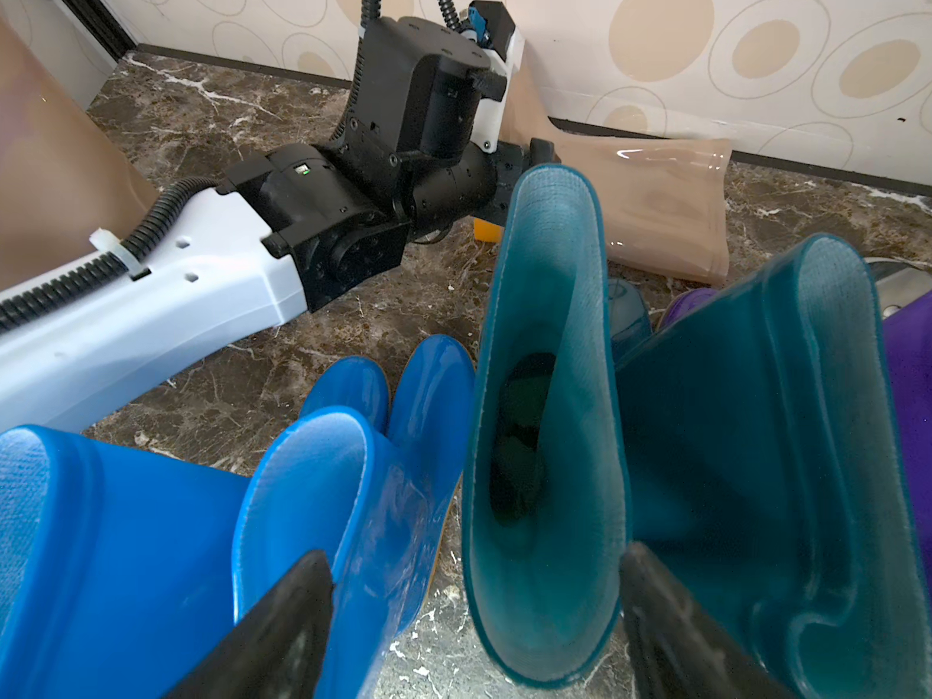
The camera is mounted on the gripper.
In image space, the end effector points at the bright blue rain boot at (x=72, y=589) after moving down.
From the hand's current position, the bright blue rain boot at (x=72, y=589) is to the left.
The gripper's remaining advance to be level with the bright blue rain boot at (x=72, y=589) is two centimetres.
